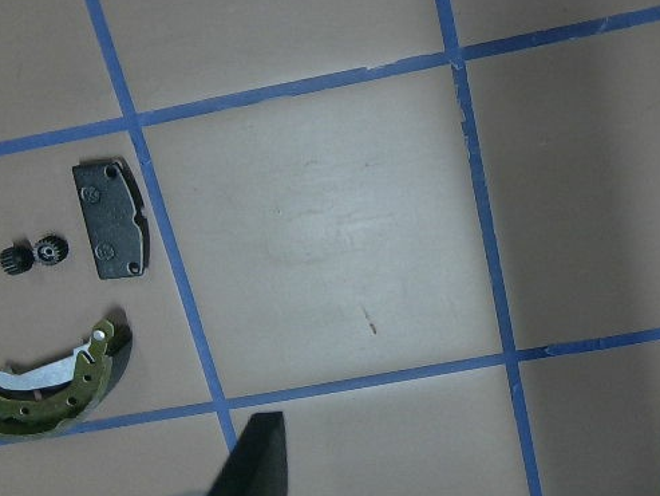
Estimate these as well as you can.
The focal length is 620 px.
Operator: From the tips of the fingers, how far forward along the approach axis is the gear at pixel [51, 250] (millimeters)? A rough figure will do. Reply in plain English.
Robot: 313 millimetres or so.
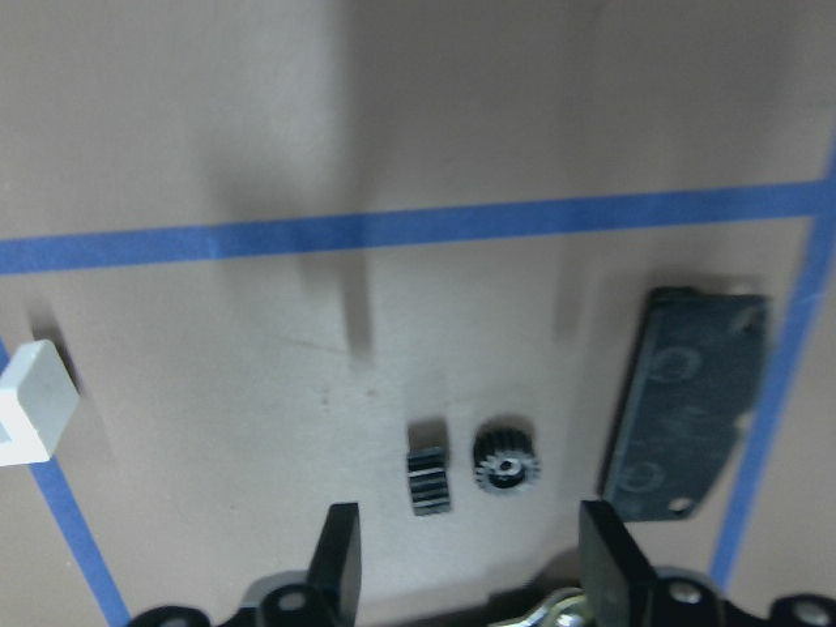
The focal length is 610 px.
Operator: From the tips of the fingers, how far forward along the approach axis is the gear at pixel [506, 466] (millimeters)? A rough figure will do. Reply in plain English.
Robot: 44 millimetres or so.
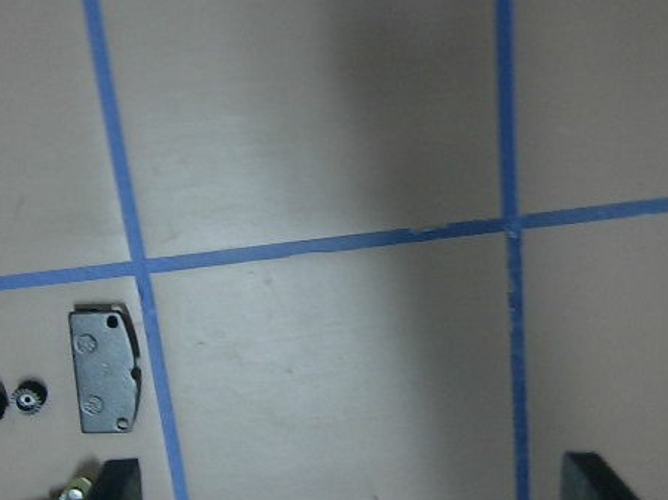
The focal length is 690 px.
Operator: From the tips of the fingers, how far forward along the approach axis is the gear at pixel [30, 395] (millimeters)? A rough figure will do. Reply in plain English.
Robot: 299 millimetres or so.
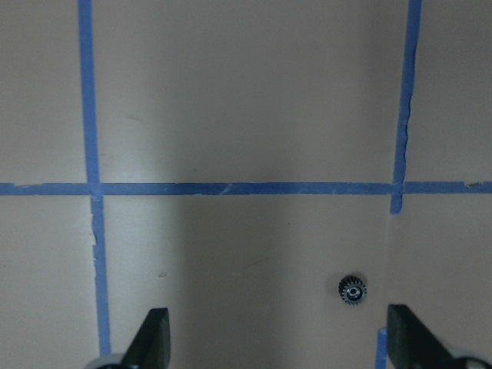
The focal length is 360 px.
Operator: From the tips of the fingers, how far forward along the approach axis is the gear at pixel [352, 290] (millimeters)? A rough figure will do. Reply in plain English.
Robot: 138 millimetres or so.
